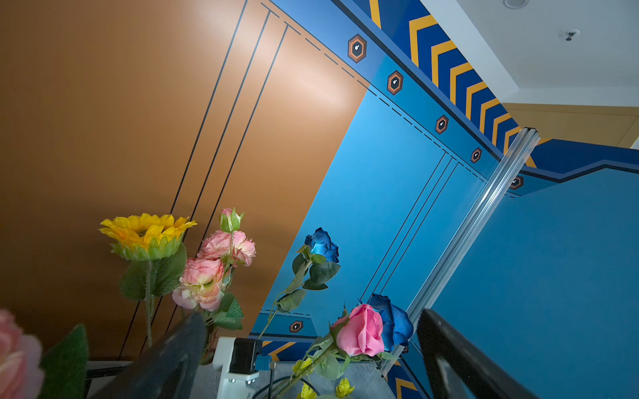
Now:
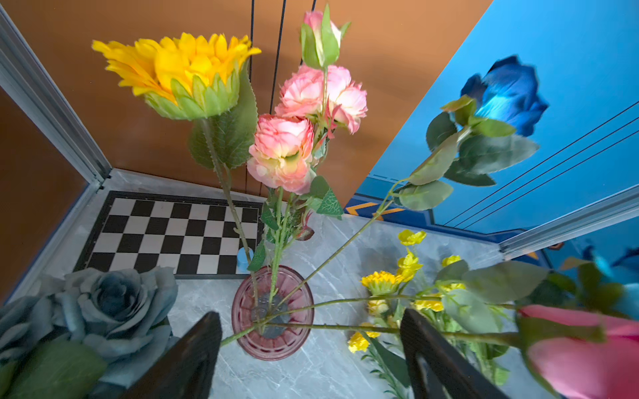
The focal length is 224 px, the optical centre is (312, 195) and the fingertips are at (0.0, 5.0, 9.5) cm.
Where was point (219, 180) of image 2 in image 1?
[146, 309]
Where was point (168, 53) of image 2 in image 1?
[155, 225]
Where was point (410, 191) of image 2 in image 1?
[286, 299]
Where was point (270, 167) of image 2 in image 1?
[193, 290]
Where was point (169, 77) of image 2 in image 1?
[151, 237]
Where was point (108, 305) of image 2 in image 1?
out of view
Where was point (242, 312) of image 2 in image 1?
out of view
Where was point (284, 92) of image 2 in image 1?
[206, 244]
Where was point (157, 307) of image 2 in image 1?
out of view
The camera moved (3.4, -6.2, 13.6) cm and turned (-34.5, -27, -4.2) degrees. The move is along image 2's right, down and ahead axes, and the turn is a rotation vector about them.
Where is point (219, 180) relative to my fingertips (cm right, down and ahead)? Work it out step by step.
In image 1: (146, 309)
Lens distortion: small
Corrected for the turn = (146, 309) rotated by (34.5, 27, 4.2) degrees = (281, 151)
Disparity in x = 281 − 219 = 62 px
Pixels from centre = 281 − 312 = -31 px
Depth = (focal length × move right − pixels from centre × move ahead) ÷ disparity = (224 × 3.4 − (-31) × 13.6) ÷ 62 = (761.6 − (-421.6)) ÷ 62 = 1183.2 ÷ 62 = 19.1 cm
Right of the camera = (x − centre x) × depth ÷ focal length = (219 − 312) × 19.1 ÷ 224 = -7.9 cm
Down from the camera = (y − centre y) × depth ÷ focal length = (180 − 195) × 19.1 ÷ 224 = -1.3 cm
From the fingertips = (right, down, depth) − fingertips = (-7.9, -1.3, 19.1) − (0.0, 5.0, 9.5) = (-7.9, -6.3, 9.6) cm
Between the fingers? no
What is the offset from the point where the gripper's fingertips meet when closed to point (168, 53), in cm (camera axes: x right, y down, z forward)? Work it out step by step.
In image 1: (155, 225)
Lens distortion: small
Corrected for the turn = (155, 225) rotated by (34.5, 27, 4.2) degrees = (277, 79)
Disparity in x = 277 − 168 = 109 px
Pixels from centre = 277 − 312 = -35 px
Depth = (focal length × move right − pixels from centre × move ahead) ÷ disparity = (224 × 3.4 − (-35) × 13.6) ÷ 109 = (761.6 − (-476)) ÷ 109 = 1237.6 ÷ 109 = 11.4 cm
Right of the camera ≈ -7.4 cm
Down from the camera ≈ -6.8 cm
From the fingertips = (right, down, depth) − fingertips = (-7.4, -6.8, 11.4) − (0.0, 5.0, 9.5) = (-7.4, -11.8, 1.9) cm
Between the fingers? no
